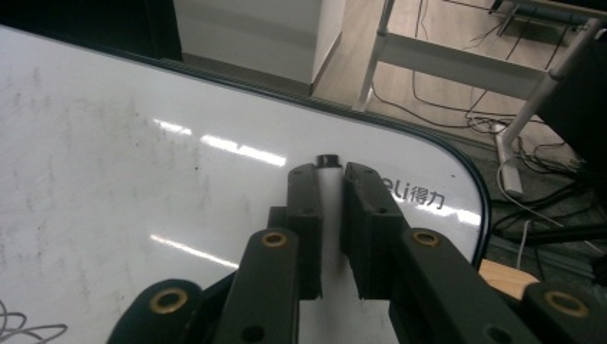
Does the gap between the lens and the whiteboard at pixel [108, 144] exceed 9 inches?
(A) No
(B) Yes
A
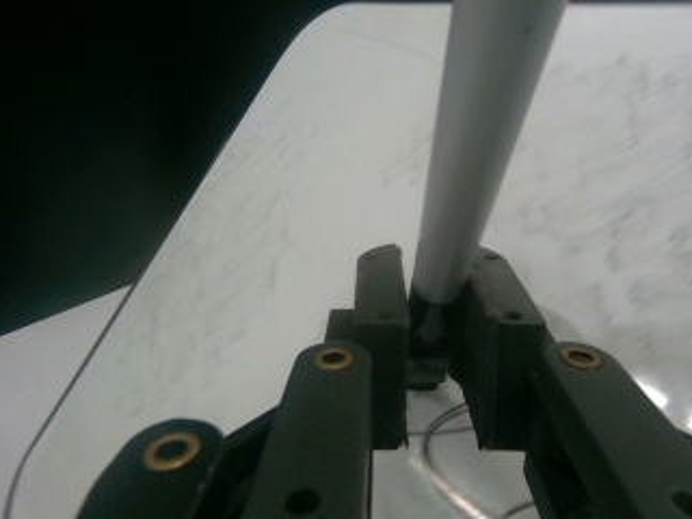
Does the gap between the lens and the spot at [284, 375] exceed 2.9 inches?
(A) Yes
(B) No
A
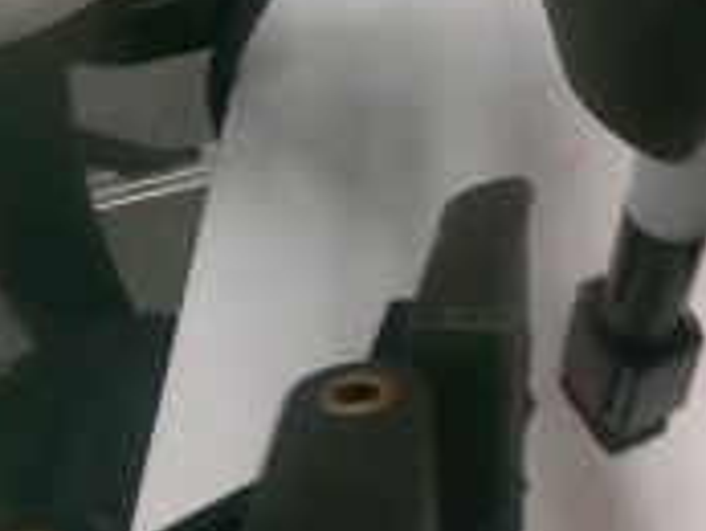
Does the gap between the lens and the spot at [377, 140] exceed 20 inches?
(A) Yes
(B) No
B
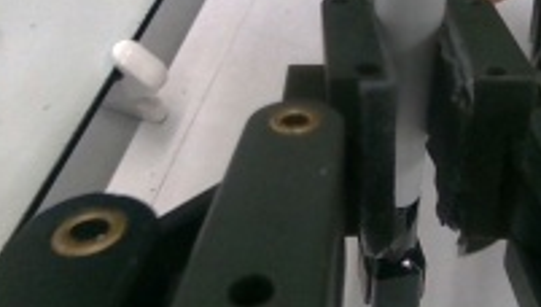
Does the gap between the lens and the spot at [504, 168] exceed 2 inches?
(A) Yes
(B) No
A
